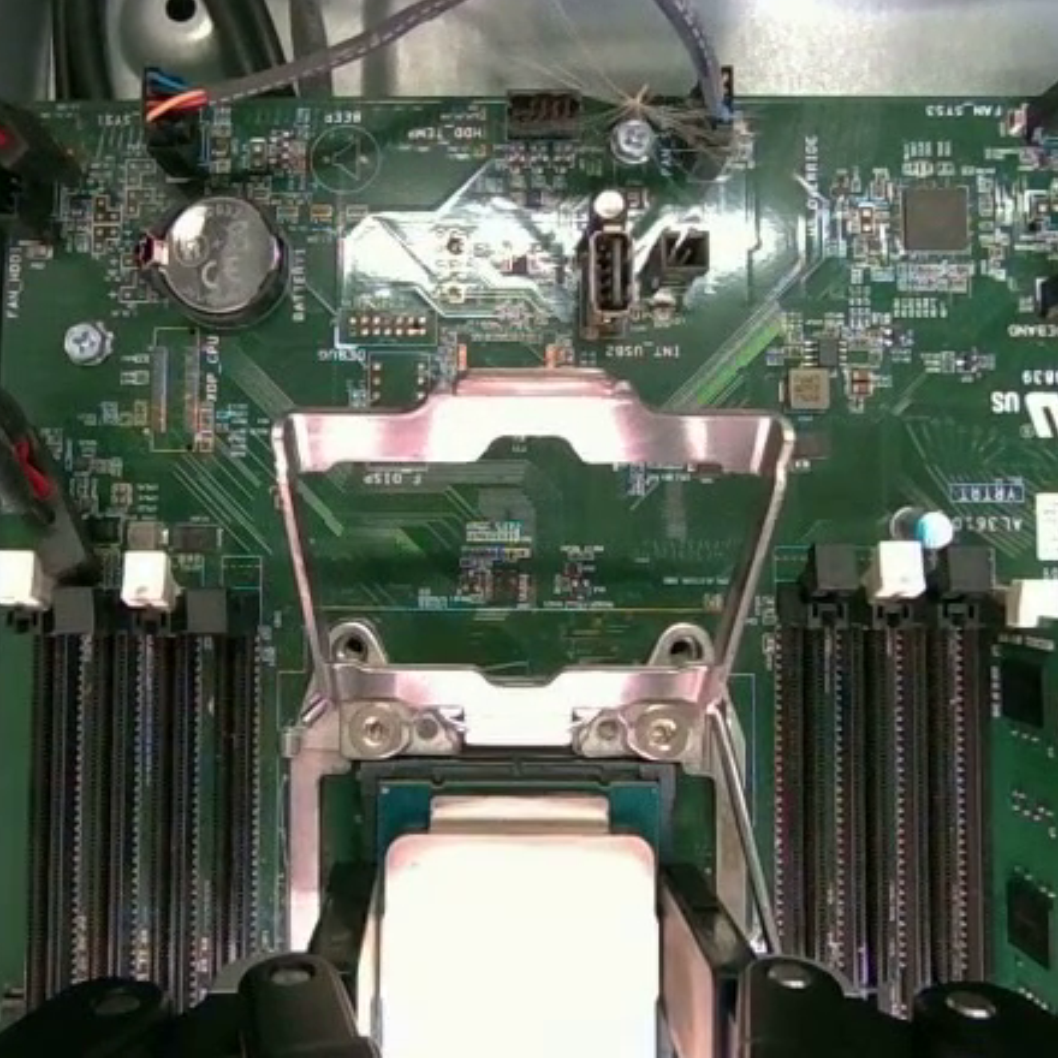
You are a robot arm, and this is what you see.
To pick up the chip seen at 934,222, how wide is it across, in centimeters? roughly 1 centimeter
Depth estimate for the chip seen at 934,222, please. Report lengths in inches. roughly 6 inches
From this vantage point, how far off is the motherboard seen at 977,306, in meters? roughly 0.16 meters
